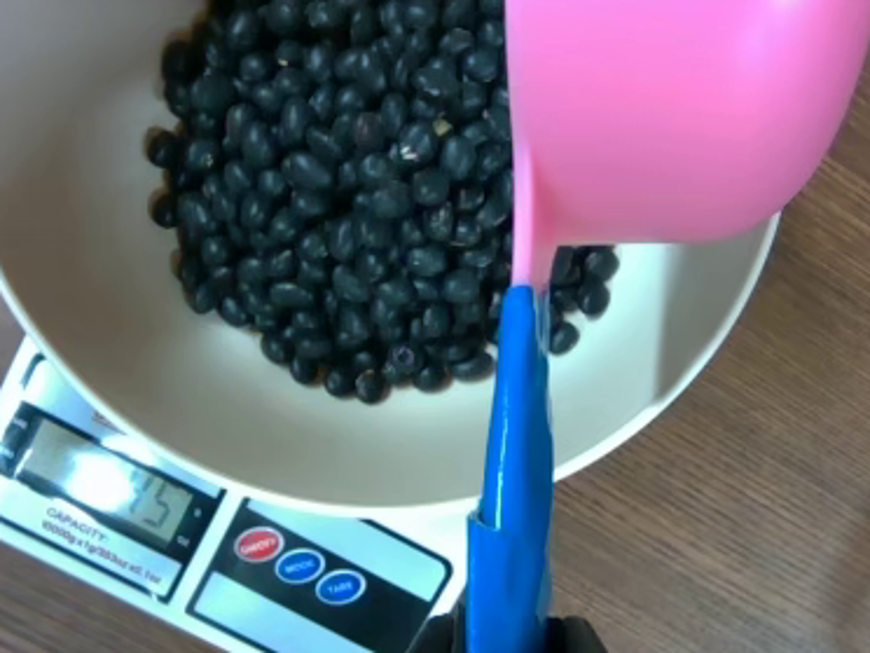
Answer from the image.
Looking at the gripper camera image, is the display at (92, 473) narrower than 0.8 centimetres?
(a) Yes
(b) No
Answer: (b)
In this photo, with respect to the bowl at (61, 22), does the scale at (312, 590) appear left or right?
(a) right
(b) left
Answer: (a)
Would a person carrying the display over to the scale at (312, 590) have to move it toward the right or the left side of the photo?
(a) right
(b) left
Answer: (a)
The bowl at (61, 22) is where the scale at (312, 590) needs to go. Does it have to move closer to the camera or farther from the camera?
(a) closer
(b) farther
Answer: (a)
